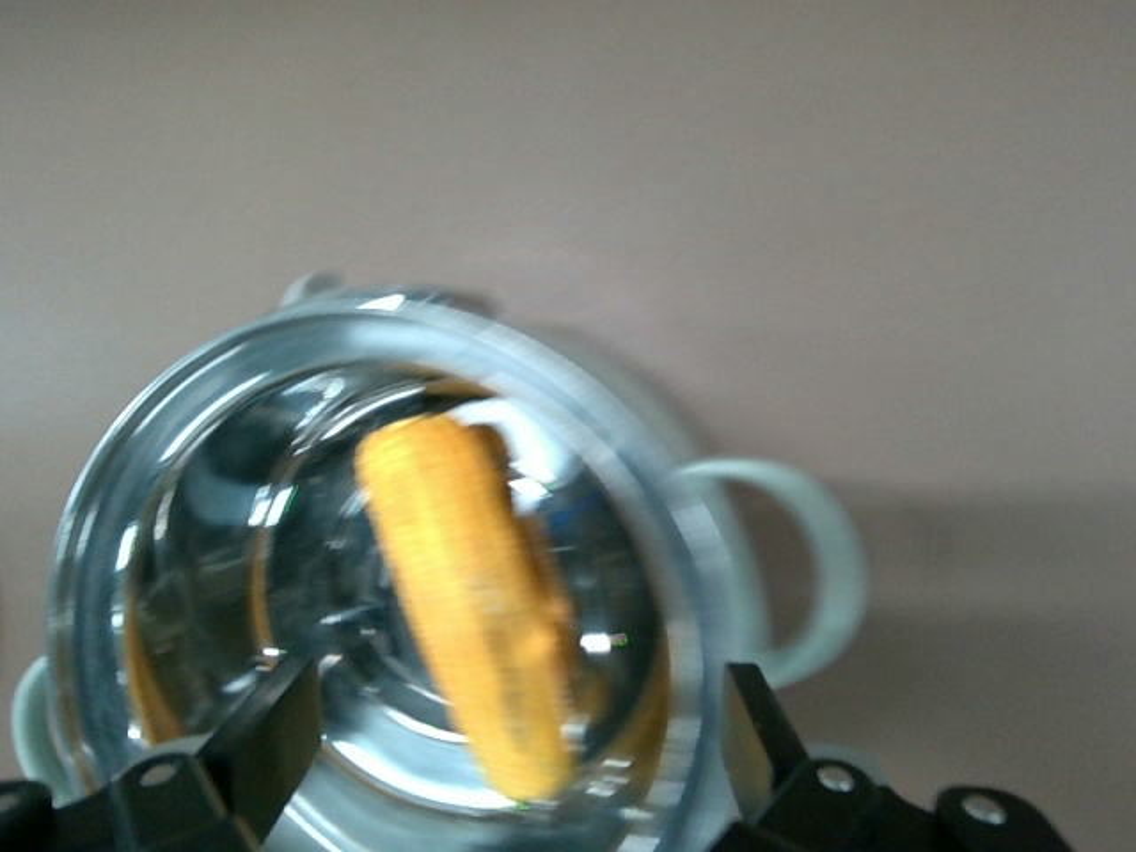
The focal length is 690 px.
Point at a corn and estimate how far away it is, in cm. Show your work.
Location: (471, 595)
Endpoints: (409, 420), (560, 790)
Size in pixels = √((560 - 409)² + (790 - 420)²) = 400 px
Physical size ≈ 14.7 cm
Distance = focal length × physical size / size in pixels = 690 × 14.7 / 400 = 25.4 cm
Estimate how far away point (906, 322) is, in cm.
30.8
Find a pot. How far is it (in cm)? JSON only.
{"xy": [691, 549], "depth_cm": 19.6}
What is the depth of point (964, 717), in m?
0.31
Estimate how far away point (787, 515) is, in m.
0.32
